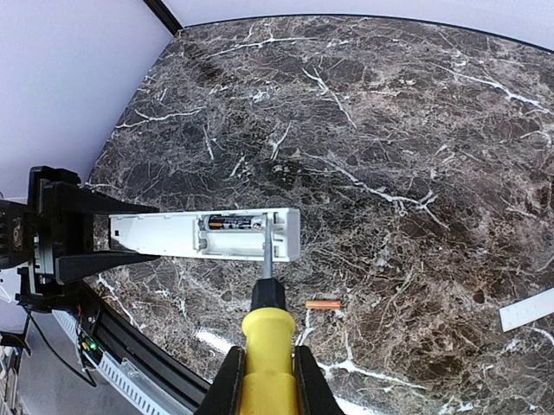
Is the spot at (477, 89) less than 20 cm away from where the picture was taken? Return JSON.
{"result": false}
Is the spot at (115, 310) less than 100 cm away from where the picture was taken? Return JSON.
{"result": true}
Is the screwdriver located at (267, 334) less than 20 cm away from where the picture was taken? Return JSON.
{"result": true}
Is the spot at (123, 117) less than 100 cm away from where the picture was taken? Return JSON.
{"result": true}
